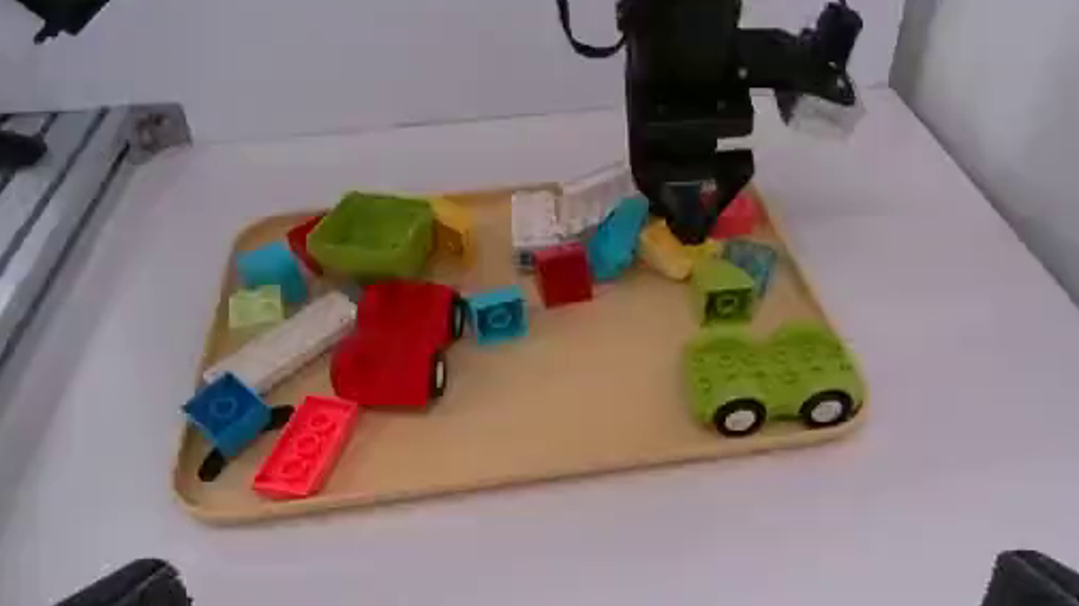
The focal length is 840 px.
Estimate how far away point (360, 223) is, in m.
0.550
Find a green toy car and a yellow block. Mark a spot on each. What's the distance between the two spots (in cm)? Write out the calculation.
Green toy car: pixel (797, 375), depth ≈ 46.0 cm
Yellow block: pixel (454, 236), depth ≈ 56.5 cm
Gap across the image ≈ 22.0 cm
Depth gap = 56.5 − 46.0 = 10.5 cm
Distance = √(gap across the image² + depth gap²) = √(22.0² + 10.5²) = 24.4 cm
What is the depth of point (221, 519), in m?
0.418
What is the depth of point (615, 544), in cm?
41.4
